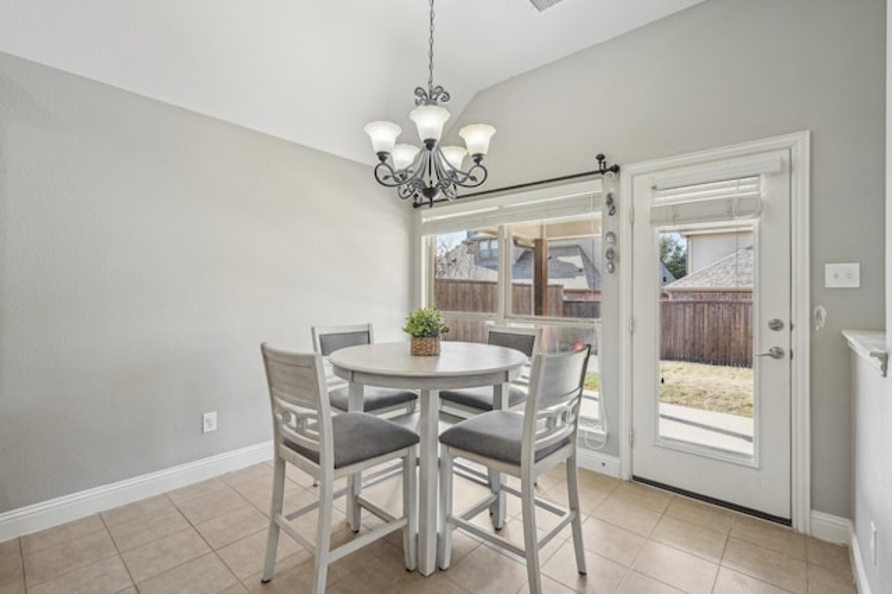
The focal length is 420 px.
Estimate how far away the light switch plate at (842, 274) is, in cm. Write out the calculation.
Edge pixels: (824, 275), (860, 275)
True size ≈ 17.5 cm
Size in pixels = 860 - 824 = 36 px
Depth = focal length * true size / size in pixels = 420 * 17.5 / 36 = 204.2 cm
